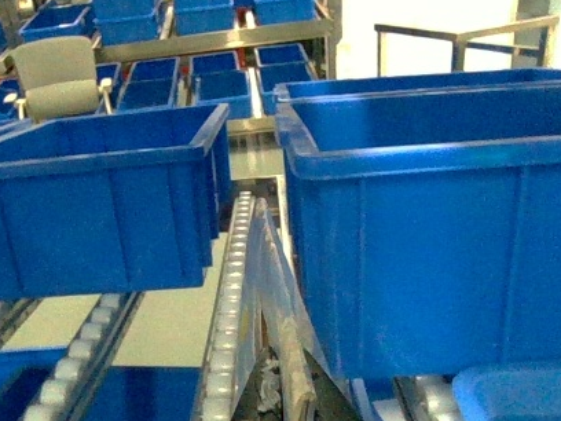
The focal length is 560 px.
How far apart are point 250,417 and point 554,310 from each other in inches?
15.15

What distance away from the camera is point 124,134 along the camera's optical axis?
0.992 m

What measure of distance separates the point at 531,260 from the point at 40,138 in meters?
0.791

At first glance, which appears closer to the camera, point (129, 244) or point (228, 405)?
point (228, 405)

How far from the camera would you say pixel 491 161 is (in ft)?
1.154

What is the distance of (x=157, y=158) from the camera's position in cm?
59.5

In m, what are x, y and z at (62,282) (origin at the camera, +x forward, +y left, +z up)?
(0.644, 0.264, -0.087)

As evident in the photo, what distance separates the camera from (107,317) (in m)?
0.605

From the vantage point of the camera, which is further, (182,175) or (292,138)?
(182,175)

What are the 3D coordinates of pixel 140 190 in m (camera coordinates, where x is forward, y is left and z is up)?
(0.609, 0.157, 0.022)

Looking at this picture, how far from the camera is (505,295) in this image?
393 millimetres

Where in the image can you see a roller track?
[222, 354]

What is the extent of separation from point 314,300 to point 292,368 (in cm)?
33.1

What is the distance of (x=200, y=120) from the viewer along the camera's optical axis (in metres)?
0.989

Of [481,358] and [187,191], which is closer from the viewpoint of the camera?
[481,358]

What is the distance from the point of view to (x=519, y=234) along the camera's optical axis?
0.378 metres

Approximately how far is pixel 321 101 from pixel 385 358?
381mm

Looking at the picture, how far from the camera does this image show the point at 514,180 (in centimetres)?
36.5
